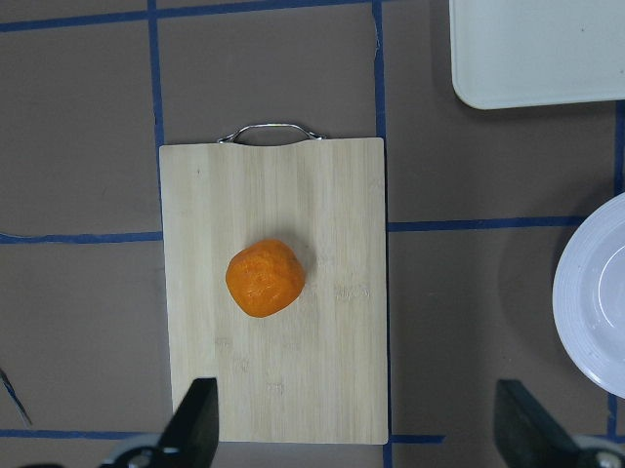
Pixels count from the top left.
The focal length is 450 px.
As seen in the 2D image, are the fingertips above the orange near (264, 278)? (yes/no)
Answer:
No.
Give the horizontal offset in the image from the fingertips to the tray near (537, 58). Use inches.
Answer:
Probably 8.3in to the right.
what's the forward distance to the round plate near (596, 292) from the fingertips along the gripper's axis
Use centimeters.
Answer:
30.1cm or so.
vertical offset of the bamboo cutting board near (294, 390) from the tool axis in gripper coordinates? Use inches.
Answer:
It's 6.0in down in the gripper's frame.
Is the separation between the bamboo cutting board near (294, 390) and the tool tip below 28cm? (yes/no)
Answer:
No.
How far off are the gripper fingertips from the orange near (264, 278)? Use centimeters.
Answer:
The fingertips are 27.1cm from the orange near (264, 278).
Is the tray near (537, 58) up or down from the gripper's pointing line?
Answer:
Move up.
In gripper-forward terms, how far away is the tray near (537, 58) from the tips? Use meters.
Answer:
The tray near (537, 58) is 0.323m ahead.
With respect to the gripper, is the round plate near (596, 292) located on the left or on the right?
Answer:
Hmm, right.
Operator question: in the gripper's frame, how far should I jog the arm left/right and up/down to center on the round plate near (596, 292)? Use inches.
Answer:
It's 10.7in to the right and 1.3in down.
